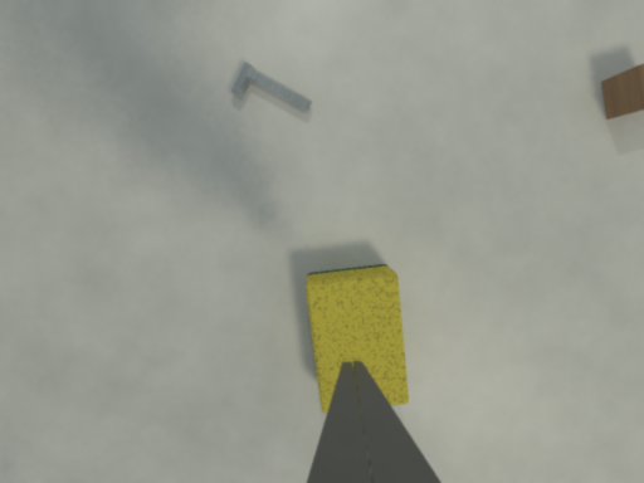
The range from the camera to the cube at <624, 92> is 193mm.
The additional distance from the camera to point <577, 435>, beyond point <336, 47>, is 37mm.
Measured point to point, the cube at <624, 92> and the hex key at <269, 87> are 229mm apart.
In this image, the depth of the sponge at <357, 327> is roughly 196mm.
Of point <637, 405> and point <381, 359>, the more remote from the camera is point <637, 405>.
